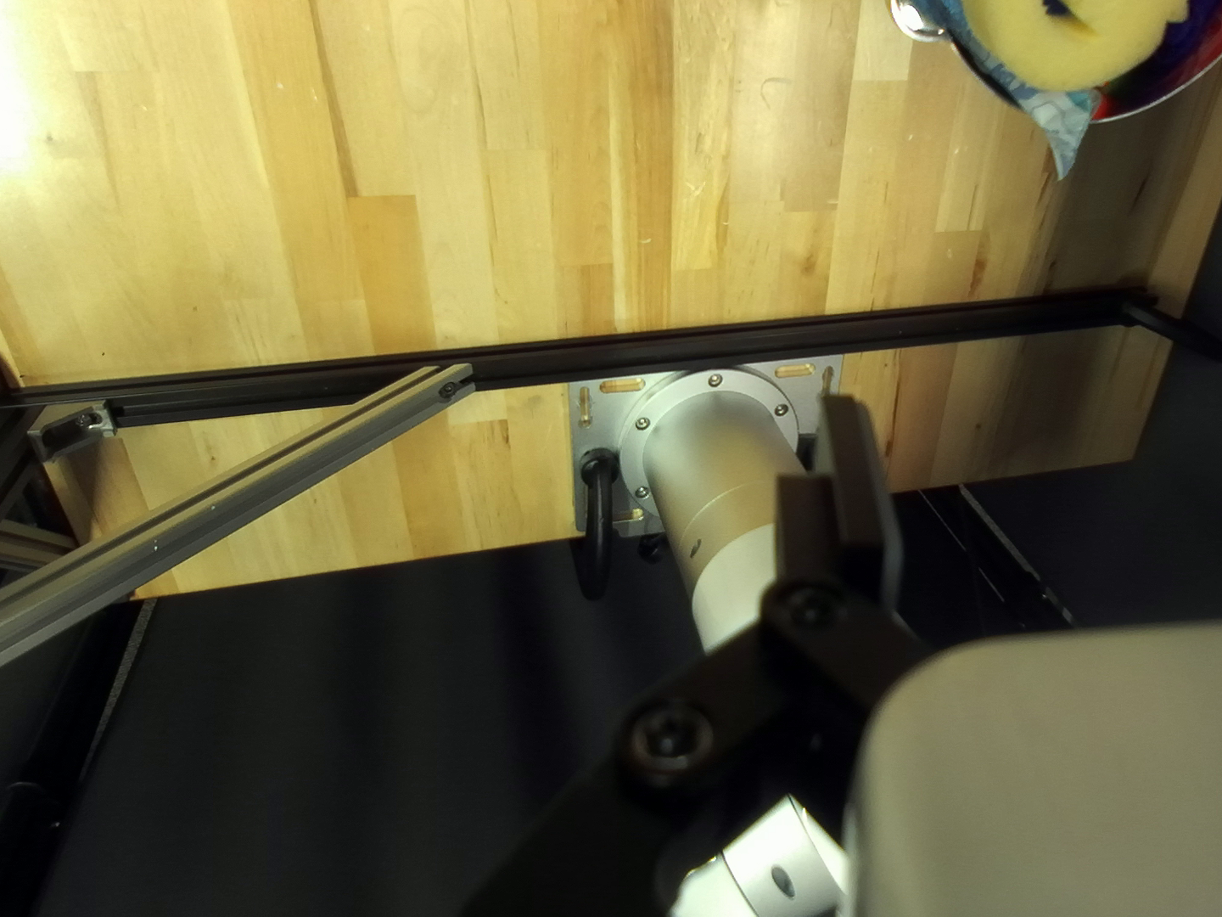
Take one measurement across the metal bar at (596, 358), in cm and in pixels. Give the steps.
Physical span ~ 64.3 cm
Edge pixels: (109, 403), (1124, 311)
Span in pixels = sqrt((1124 - 109)**2 + (403 - 311)**2) = 1019 px
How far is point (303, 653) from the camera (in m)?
0.817
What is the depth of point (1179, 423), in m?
0.716
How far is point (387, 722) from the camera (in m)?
0.759
